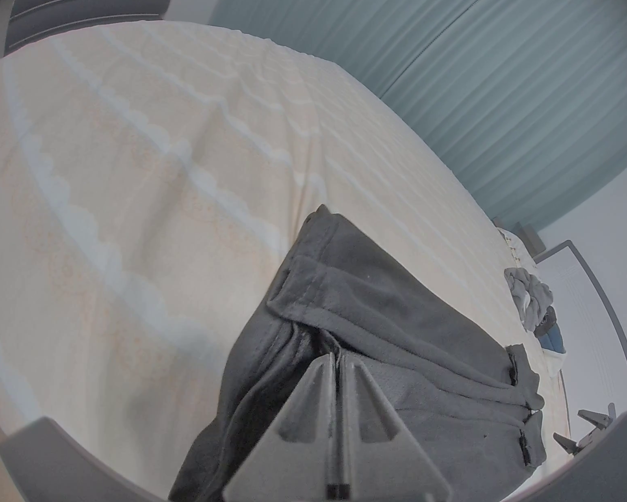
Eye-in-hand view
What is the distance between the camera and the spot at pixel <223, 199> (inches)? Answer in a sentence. Along the camera's viewing axis, the spot at pixel <223, 199> is 5.2 inches out.
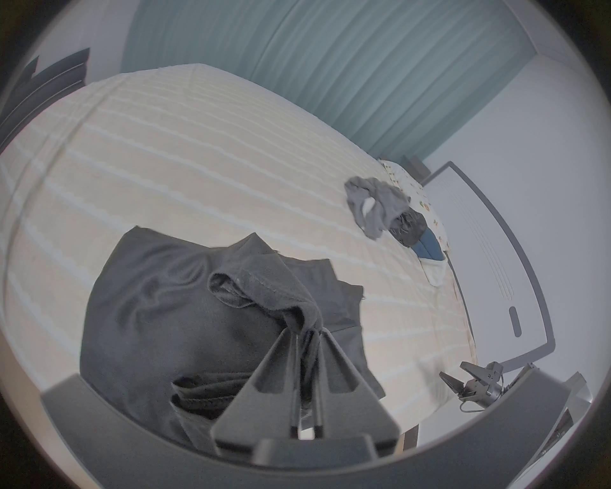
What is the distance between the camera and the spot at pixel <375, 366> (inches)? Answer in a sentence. Along the camera's viewing axis, the spot at pixel <375, 366> is 9.3 inches out.
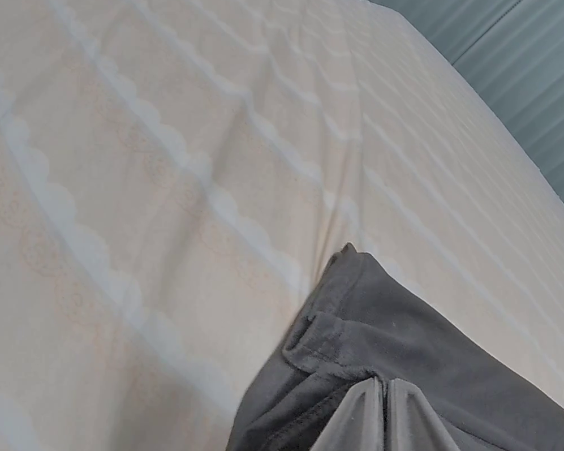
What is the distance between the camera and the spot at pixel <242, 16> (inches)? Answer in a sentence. Along the camera's viewing axis, the spot at pixel <242, 16> is 13.0 inches out.
